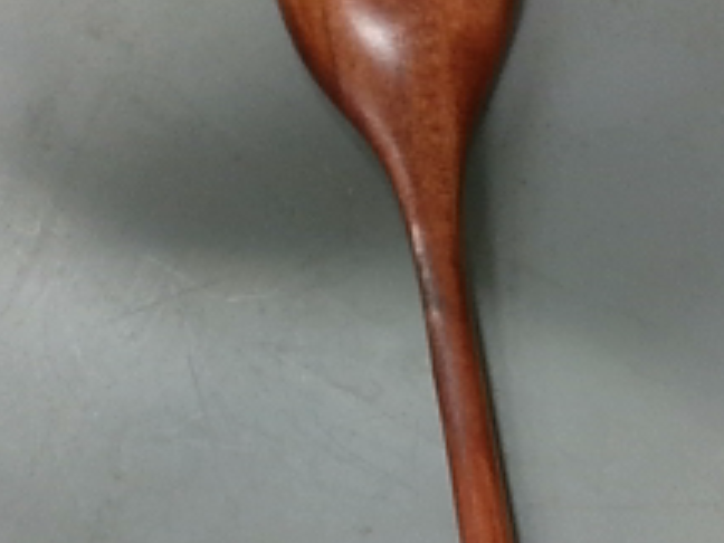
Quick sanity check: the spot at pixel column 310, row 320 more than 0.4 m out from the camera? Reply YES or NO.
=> NO
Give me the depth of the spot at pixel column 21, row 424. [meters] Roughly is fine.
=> 0.19
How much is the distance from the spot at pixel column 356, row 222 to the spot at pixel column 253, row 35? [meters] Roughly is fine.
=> 0.04
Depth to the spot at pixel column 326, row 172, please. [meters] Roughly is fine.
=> 0.19
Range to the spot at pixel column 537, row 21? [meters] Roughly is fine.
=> 0.18
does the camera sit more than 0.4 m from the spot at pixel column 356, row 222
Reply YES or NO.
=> NO
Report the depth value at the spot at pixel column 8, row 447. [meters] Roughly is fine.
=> 0.19
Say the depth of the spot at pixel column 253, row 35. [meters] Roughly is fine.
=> 0.18
